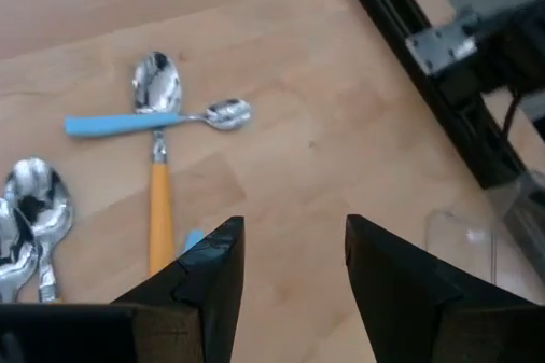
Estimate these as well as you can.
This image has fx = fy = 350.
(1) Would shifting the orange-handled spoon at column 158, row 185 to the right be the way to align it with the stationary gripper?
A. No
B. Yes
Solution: B
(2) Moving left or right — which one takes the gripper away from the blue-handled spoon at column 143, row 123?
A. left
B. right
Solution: B
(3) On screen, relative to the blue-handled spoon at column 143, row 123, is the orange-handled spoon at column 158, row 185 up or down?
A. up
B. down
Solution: B
